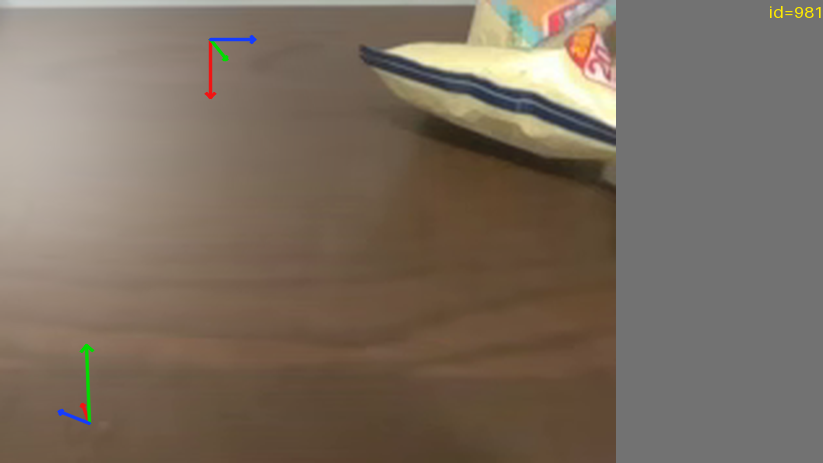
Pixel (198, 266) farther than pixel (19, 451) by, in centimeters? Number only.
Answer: 8.2
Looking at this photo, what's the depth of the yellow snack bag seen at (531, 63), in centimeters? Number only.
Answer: 39.3
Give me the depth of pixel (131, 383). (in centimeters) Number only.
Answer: 31.7
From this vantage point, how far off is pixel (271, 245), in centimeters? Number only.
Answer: 38.6
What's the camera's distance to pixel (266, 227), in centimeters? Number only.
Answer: 39.6
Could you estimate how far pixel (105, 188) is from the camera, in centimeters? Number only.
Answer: 41.2
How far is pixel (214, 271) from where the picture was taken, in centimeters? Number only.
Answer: 36.9
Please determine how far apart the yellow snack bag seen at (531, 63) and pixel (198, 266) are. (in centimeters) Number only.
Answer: 17.6
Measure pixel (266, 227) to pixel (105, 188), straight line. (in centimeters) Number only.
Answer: 8.5
